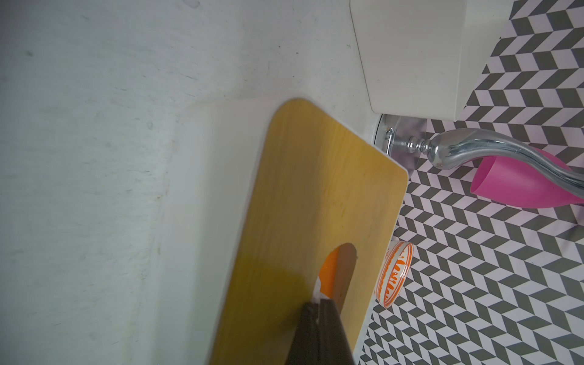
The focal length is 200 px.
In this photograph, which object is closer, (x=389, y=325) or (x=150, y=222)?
(x=150, y=222)

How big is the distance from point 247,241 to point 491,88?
473 millimetres

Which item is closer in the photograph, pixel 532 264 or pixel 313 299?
pixel 313 299

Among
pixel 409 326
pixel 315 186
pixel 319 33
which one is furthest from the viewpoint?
pixel 409 326

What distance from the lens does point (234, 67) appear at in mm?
144

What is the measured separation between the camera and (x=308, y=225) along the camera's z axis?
0.081 metres

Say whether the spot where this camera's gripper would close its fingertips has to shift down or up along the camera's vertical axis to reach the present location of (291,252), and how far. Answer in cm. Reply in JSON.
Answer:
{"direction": "up", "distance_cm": 2.8}

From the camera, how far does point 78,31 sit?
0.091 meters

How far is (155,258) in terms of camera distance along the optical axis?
0.130 m

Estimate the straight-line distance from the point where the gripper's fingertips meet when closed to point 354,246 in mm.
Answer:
38

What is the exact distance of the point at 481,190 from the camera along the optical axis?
0.957ft

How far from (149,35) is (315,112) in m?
0.106

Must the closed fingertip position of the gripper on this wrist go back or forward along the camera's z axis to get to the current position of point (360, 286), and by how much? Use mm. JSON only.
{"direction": "forward", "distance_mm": 29}

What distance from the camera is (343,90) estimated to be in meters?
0.240

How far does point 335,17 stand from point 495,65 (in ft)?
1.072

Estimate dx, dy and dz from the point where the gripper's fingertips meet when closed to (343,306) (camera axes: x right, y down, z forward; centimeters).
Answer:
(2.1, 1.1, 2.0)

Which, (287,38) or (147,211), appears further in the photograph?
(287,38)

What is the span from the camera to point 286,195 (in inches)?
2.80

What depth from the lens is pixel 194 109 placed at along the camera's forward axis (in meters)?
0.126

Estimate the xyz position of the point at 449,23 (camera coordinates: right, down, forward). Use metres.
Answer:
(0.108, -0.116, 0.152)

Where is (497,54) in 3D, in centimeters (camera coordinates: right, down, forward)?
(32.1, -21.4, 34.0)

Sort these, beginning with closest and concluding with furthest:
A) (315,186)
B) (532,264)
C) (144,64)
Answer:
(315,186), (144,64), (532,264)

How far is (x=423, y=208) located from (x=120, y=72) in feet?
1.573

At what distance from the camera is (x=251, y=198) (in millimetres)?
63

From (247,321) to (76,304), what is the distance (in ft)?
0.384

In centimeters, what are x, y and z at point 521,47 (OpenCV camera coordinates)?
(34.2, -21.2, 32.1)

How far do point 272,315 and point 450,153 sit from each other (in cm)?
30.1
